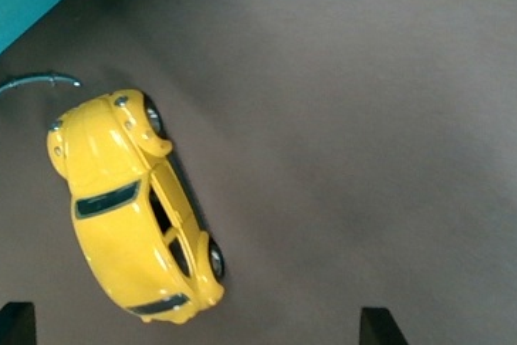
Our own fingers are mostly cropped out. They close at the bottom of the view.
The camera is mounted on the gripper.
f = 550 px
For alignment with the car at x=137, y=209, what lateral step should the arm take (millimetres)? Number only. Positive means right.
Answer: -27
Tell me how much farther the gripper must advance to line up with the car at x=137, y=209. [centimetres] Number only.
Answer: 5.2
